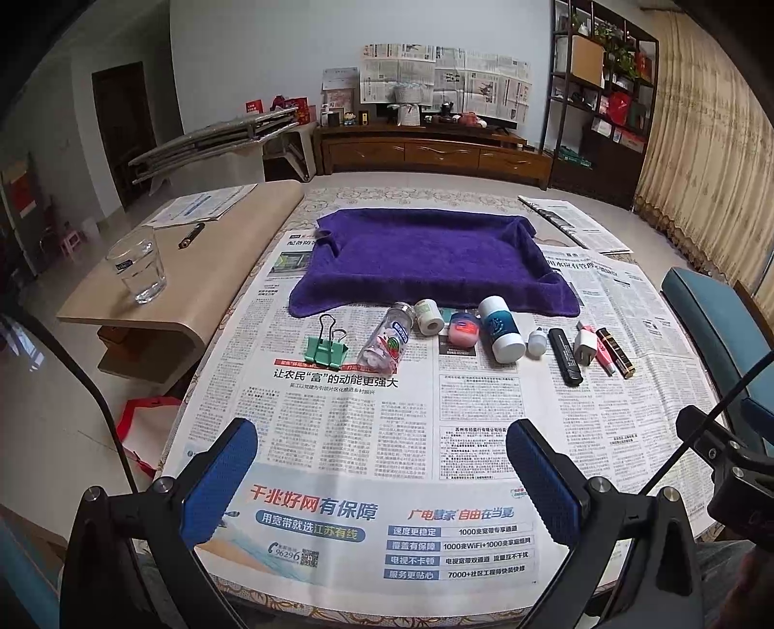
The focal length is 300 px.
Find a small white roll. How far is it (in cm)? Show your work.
Position in the image: (428, 315)
Edge pixels: (421, 300), (435, 334)
Apparent size = sqrt((435 - 421)^2 + (334 - 300)^2) = 37 px
Physical size: about 4.2 cm
Distance from the camera = focal length * physical size / apparent size = 300 * 4.2 / 37 = 34.1 cm
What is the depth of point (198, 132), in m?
1.035
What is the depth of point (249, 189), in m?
0.594
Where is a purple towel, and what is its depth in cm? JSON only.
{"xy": [375, 256], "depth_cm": 44.4}
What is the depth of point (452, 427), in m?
0.263
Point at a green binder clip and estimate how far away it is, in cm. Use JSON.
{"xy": [326, 352], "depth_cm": 31.0}
